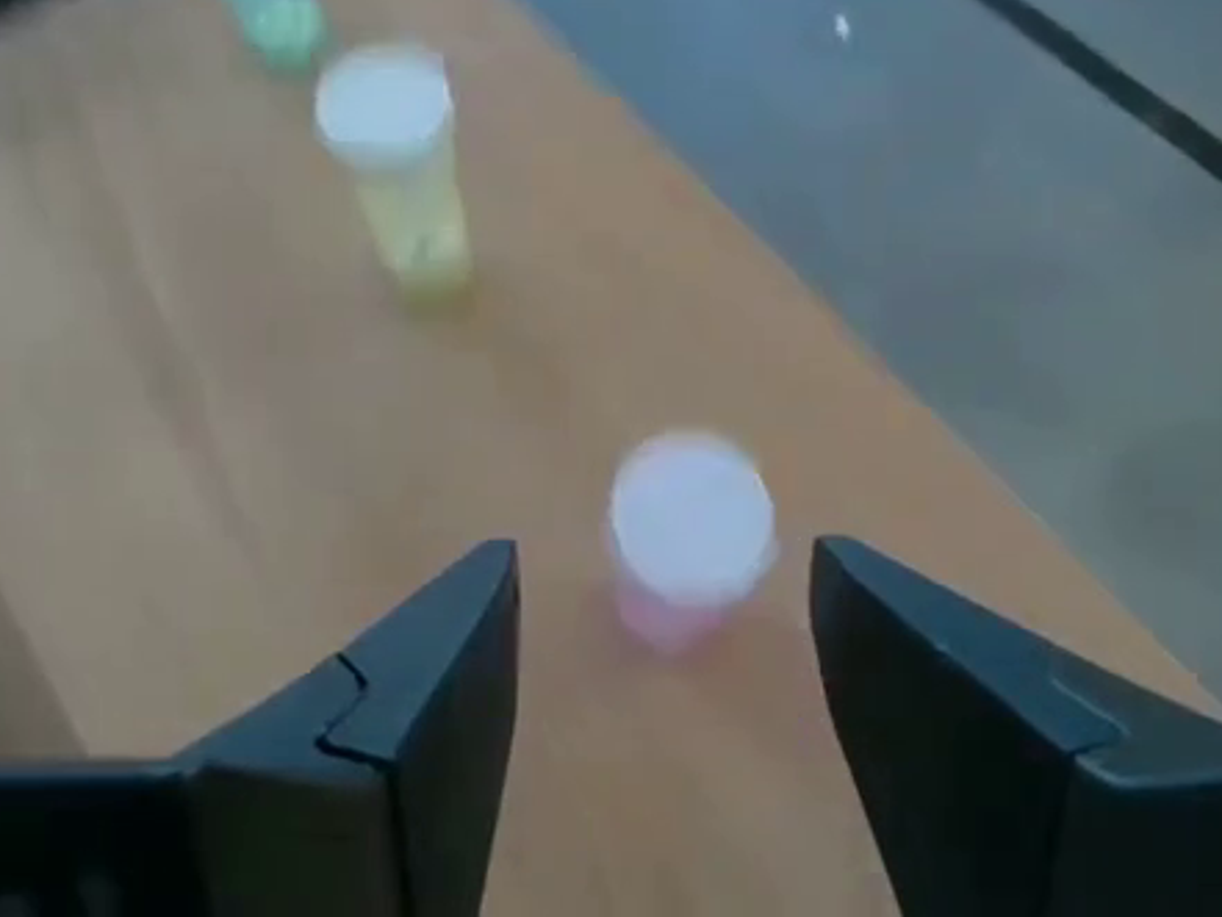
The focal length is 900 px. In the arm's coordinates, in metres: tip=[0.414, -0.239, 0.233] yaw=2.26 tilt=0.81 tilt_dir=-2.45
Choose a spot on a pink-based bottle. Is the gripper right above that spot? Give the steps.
Pink-based bottle: pixel (680, 541)
Going straight down, the gripper lands at: (646, 697)
Gap right in the image ≈ 0.003 m
Gap up in the image ≈ 0.014 m
Image right, in the arm's axes = (cos(yaw), sin(yaw)) = (cos(2.26), sin(2.26)) = (-0.636, 0.772)
Image up, in the arm's axes = (-sin(yaw), cos(yaw)) = (-0.772, -0.636)
Move = gap right × image right + gap up × image up = 0.003 × (-0.636, 0.772) + 0.014 × (-0.772, -0.636) = (-0.013, -0.007) m
Target = tip + move = (0.414, -0.239) + (-0.013, -0.007) = (0.401, -0.246) m
Length of the move = √((-0.013)² + (-0.007)²) = 0.015 m
Lined up (within 0.02 m)? 0.015 < 0.02, so yes
